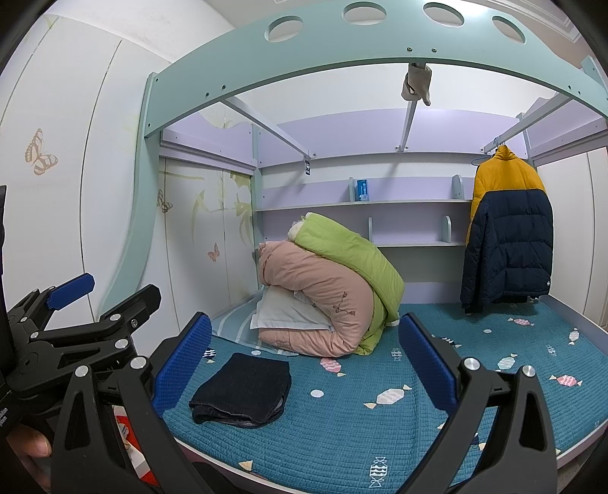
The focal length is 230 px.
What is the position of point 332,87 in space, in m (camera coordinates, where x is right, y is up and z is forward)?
(0.178, 1.032, 1.225)

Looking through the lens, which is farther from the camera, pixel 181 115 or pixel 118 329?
pixel 181 115

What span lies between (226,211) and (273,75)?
838 mm

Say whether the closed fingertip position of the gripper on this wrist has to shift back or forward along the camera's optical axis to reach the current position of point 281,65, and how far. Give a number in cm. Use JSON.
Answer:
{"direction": "forward", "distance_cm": 31.1}

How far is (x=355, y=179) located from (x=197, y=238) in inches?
34.24

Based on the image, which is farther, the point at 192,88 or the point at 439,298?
the point at 439,298

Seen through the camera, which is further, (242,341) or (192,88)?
(242,341)

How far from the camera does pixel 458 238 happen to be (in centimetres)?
108.7

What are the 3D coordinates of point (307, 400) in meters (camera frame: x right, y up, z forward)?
(0.008, -0.457, 0.600)

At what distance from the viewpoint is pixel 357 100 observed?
119.3cm

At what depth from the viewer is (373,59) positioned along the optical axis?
379 millimetres

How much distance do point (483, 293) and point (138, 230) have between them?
1429 mm

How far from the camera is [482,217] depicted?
0.775 m

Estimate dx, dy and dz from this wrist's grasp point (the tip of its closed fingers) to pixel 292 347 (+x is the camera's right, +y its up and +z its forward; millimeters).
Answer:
(-46, -347, 725)

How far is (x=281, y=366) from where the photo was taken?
0.699 metres

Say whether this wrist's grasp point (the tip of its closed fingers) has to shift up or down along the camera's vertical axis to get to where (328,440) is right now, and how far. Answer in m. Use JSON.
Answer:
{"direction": "down", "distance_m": 0.438}

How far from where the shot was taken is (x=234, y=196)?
125.3 centimetres

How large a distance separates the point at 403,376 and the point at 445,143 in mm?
1204

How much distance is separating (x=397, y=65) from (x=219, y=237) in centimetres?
152.0

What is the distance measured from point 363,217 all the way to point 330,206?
0.197 metres

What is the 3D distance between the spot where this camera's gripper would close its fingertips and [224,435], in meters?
0.580

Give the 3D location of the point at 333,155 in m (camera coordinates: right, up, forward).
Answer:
(0.167, 0.549, 1.285)

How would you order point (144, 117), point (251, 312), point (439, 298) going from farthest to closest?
point (439, 298) → point (251, 312) → point (144, 117)

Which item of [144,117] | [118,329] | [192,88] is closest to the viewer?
[118,329]

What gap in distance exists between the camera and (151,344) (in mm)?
698

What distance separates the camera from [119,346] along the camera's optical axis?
7.3cm

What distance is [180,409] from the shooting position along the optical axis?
0.501m
